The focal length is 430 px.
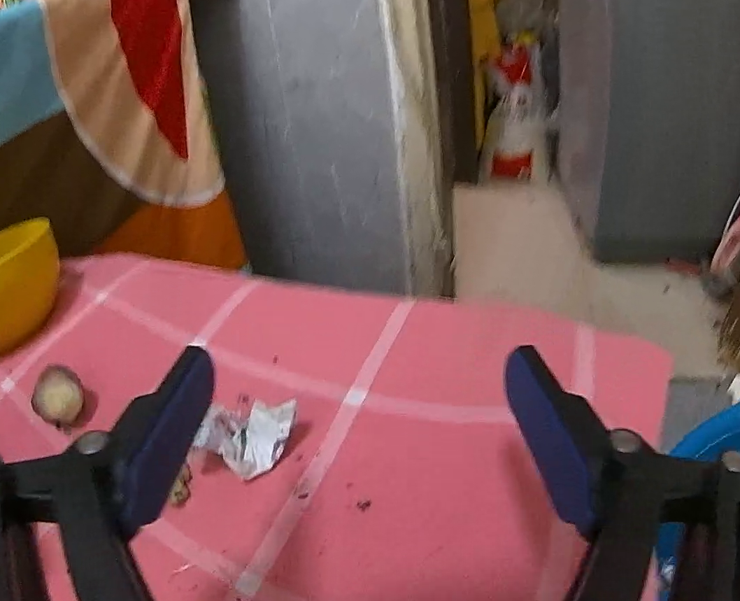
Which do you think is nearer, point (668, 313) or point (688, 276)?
point (668, 313)

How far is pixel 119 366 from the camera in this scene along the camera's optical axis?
232 millimetres

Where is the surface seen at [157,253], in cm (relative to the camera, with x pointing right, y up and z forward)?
(-25.0, 5.0, 46.1)

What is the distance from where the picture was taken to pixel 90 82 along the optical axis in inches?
12.18

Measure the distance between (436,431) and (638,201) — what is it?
37.25 inches

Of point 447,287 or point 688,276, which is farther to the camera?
point 688,276

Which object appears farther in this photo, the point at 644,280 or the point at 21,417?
the point at 644,280

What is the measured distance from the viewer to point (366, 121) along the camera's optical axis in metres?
0.561

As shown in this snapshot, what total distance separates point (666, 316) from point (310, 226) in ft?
2.671

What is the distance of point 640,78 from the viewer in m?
0.675

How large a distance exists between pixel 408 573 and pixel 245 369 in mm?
141

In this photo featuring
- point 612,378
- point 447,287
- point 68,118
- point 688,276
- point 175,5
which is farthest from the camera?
point 688,276

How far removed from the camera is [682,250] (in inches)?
35.40

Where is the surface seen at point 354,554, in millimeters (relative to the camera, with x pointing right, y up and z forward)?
(-5, -97, 143)

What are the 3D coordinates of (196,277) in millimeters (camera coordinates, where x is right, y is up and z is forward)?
(-127, 15, 297)

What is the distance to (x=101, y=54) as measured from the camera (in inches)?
12.02

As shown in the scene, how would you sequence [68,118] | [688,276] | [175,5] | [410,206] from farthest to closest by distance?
[688,276], [410,206], [175,5], [68,118]

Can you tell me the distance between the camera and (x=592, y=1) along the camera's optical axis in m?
0.677

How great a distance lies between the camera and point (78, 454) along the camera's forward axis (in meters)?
0.064

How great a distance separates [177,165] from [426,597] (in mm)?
482

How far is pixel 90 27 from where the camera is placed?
27.7cm

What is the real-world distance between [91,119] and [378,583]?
439 millimetres

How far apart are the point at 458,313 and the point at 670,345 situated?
31.69 inches
